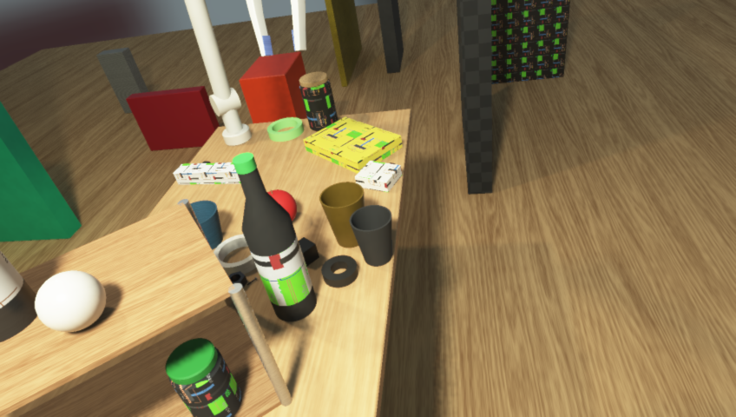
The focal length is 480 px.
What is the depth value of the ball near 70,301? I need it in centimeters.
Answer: approximately 50 cm
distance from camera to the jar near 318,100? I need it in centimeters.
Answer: approximately 131 cm
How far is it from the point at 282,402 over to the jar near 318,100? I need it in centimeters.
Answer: approximately 86 cm
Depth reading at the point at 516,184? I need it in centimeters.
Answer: approximately 207 cm
